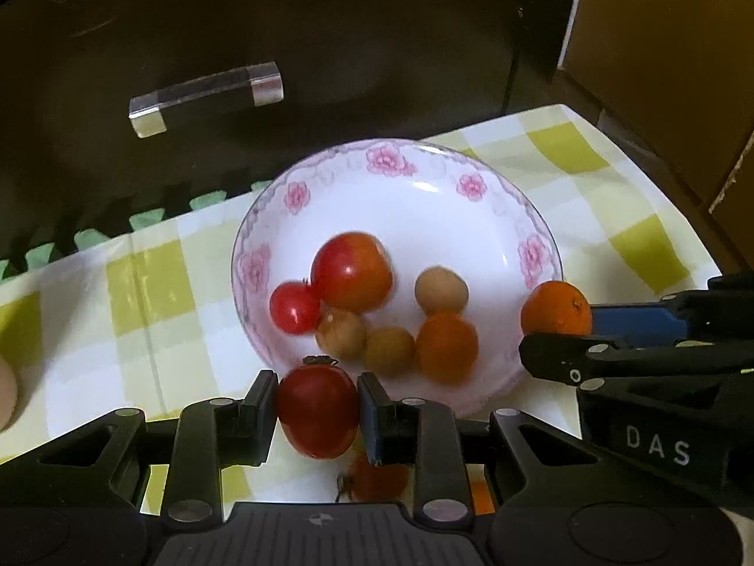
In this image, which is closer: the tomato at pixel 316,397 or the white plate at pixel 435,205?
the tomato

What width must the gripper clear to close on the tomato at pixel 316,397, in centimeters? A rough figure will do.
3 cm

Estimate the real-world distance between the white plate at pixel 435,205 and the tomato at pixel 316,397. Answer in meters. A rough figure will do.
0.18 m

